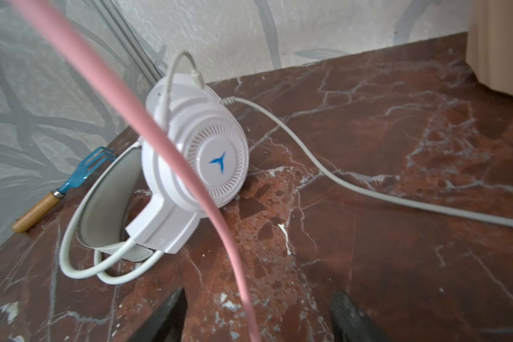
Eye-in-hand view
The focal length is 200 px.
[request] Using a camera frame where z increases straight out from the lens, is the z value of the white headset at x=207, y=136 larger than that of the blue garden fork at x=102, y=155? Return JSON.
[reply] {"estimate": "no"}
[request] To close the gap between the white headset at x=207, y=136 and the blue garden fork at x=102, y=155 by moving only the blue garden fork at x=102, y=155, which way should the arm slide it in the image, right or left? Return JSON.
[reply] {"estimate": "right"}
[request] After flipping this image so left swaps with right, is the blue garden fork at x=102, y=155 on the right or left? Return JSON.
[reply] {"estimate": "right"}
